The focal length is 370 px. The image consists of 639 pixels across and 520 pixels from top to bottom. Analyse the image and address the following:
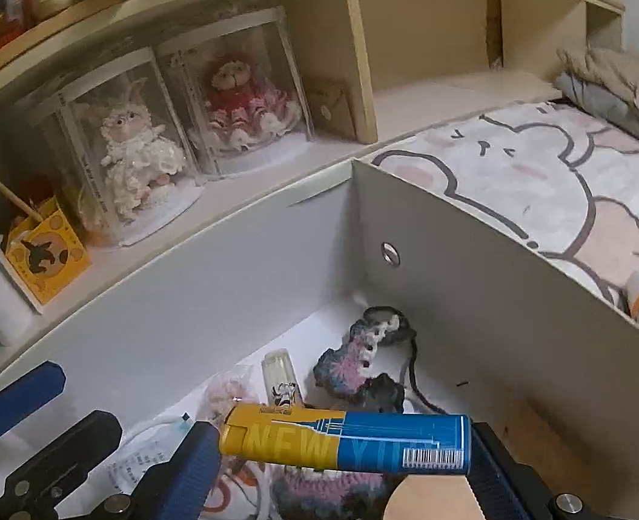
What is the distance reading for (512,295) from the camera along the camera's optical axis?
17.9 cm

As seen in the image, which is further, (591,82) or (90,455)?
(591,82)

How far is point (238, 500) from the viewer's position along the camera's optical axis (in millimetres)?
185

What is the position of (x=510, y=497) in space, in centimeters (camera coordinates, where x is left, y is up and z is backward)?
(-4.4, -5.3, -6.5)

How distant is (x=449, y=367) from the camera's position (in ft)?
0.779

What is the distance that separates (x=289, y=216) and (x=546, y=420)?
206mm

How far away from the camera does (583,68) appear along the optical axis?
1.974 feet

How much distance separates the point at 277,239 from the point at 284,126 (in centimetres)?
31.3

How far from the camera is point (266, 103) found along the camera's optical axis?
0.487 metres

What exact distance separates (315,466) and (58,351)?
0.175 meters

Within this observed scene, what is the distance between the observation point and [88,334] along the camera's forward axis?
0.188 m

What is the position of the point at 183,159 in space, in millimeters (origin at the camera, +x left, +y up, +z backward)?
(174, 134, -451)

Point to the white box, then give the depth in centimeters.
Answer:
[491,325], 20.2 centimeters

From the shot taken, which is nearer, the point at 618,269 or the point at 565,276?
the point at 565,276

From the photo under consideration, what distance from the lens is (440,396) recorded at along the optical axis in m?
0.222

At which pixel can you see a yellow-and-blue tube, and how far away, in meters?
(345,446), 0.095 meters

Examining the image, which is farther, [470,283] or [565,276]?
[470,283]

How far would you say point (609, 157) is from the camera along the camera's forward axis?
0.473m

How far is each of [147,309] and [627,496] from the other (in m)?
0.299
